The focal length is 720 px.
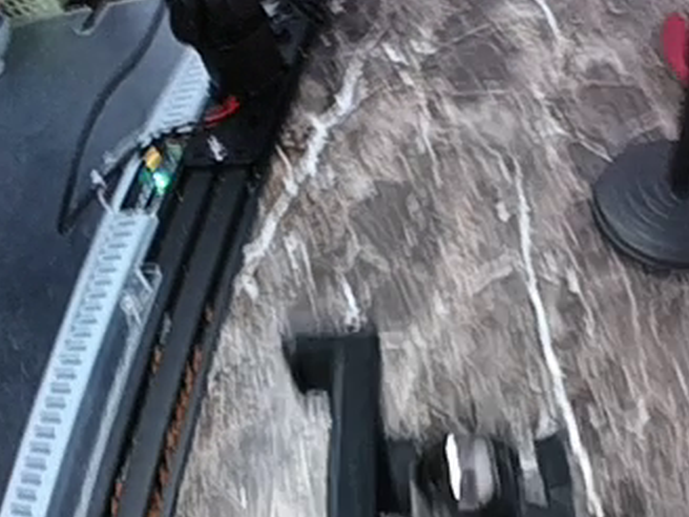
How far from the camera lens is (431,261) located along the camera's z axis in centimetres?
45.3

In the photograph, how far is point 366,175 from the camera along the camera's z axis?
1.682 feet

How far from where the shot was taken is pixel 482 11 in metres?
0.610

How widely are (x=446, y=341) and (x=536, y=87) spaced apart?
0.234 meters

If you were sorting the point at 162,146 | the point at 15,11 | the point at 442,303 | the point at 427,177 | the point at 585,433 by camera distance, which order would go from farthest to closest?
the point at 15,11 → the point at 162,146 → the point at 427,177 → the point at 442,303 → the point at 585,433

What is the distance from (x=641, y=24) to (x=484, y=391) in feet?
1.211

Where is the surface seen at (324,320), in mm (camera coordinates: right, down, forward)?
(-12, 38, 443)

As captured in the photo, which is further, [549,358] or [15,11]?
[15,11]

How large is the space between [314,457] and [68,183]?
34.5 centimetres

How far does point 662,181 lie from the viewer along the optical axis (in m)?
0.428

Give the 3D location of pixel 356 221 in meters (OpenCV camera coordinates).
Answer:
(0.008, -0.025, 0.487)

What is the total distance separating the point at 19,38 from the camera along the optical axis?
0.794 metres

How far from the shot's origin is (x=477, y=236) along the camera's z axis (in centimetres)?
45.7

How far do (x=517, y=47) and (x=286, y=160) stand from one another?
21.2 cm

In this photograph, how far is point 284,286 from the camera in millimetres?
466

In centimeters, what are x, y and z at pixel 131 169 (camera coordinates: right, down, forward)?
(-17.6, -7.6, 57.7)

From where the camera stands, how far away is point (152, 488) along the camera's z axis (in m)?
0.403

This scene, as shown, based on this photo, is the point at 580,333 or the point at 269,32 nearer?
the point at 580,333

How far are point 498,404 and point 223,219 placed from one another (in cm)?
24.4

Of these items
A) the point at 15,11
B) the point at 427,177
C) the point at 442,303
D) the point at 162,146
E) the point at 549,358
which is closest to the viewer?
the point at 549,358

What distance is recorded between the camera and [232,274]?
485 millimetres

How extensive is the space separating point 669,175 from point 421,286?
0.571 feet

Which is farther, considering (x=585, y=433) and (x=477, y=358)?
(x=477, y=358)
